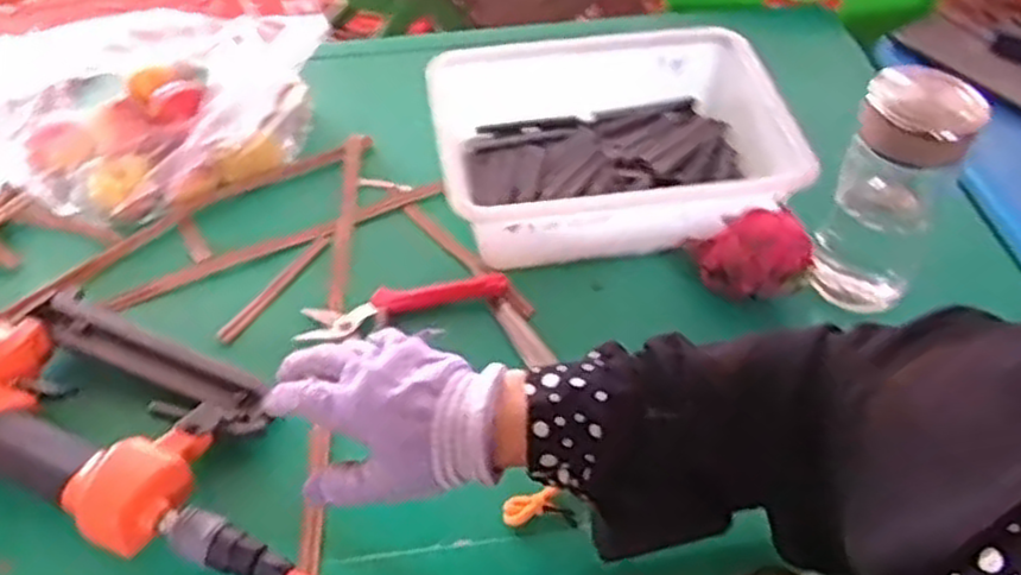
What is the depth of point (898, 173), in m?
0.585
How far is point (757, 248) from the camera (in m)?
0.607
